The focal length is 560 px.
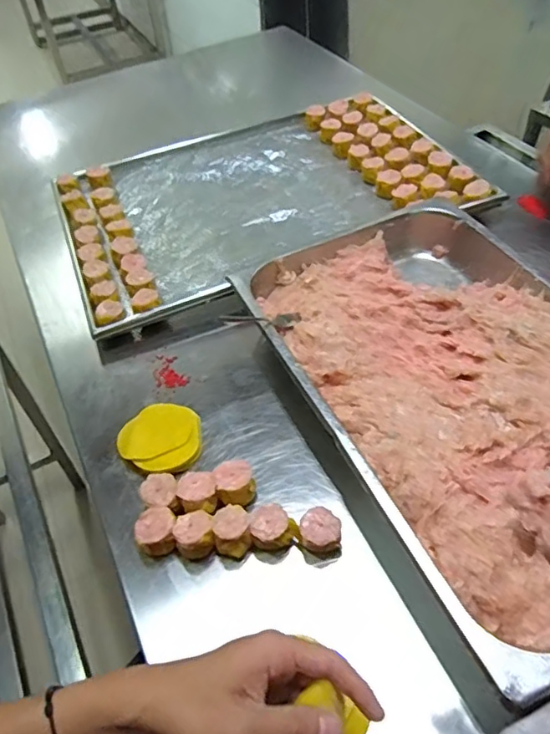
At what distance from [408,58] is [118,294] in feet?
6.759

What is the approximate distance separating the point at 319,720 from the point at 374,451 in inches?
9.59

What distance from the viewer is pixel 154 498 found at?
0.546 meters

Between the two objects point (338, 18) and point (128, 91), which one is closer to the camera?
point (128, 91)

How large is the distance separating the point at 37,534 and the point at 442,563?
606 millimetres

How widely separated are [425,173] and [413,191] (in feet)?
0.142

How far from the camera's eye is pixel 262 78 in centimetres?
211.2

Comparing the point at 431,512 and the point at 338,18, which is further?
the point at 338,18

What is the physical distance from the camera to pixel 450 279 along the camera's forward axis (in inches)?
30.10

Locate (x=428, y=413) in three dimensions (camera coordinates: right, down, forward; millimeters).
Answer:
(155, 47, 569)

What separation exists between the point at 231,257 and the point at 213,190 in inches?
8.10

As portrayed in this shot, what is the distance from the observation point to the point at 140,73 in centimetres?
173.6

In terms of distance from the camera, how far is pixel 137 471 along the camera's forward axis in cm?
58.8

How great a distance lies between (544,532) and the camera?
25.0 cm

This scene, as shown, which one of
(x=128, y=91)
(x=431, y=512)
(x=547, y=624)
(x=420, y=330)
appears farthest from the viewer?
(x=128, y=91)

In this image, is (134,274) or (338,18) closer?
(134,274)

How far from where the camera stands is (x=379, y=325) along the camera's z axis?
0.665m

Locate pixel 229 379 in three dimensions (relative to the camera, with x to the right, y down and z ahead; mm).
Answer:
(-55, 15, 683)

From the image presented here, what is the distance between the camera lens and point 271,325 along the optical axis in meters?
0.638

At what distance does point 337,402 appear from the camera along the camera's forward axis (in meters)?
0.587

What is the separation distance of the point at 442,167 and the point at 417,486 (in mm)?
582

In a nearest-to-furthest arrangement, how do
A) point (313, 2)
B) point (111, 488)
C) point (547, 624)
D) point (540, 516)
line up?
1. point (540, 516)
2. point (547, 624)
3. point (111, 488)
4. point (313, 2)

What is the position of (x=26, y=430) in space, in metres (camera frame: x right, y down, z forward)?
(-0.611, 0.155, 1.384)
